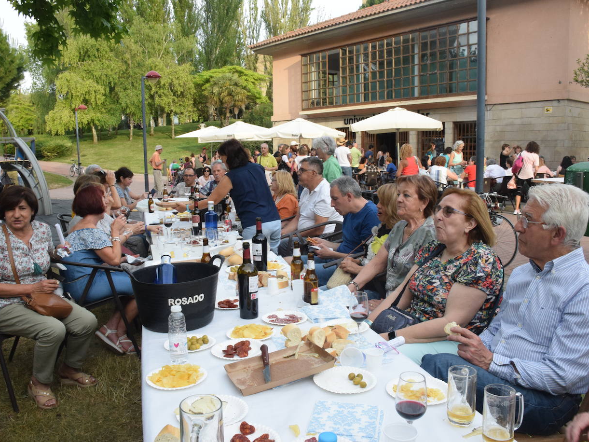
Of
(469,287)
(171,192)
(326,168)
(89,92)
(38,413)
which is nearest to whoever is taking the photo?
(469,287)

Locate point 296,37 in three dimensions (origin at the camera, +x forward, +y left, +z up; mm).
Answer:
(23176, -92, 9034)

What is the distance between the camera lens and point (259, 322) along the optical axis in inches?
99.3

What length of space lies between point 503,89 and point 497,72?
70 centimetres

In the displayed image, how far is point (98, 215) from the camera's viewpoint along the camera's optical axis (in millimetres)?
3922

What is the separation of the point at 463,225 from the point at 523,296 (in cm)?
55

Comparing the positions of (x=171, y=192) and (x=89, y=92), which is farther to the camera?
(x=89, y=92)

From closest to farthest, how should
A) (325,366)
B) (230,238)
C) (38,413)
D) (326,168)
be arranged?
(325,366), (38,413), (230,238), (326,168)

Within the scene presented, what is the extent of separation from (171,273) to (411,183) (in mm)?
1904

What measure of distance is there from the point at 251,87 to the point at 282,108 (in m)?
18.2

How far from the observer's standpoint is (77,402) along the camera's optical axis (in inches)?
135

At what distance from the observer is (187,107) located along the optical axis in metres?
39.3

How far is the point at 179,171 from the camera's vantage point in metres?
19.4

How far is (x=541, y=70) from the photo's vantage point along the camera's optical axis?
659 inches

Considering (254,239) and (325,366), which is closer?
(325,366)

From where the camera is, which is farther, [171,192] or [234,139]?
[171,192]

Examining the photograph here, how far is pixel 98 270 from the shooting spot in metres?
3.91

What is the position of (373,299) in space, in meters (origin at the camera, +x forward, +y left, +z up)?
(3.68, -0.62, -0.61)

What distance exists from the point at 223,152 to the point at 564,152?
608 inches

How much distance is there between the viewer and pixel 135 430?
3.12 m

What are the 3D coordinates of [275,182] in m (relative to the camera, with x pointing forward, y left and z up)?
(6.82, 0.27, 0.56)

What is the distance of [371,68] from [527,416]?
21331 millimetres

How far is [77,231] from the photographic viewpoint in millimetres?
3843
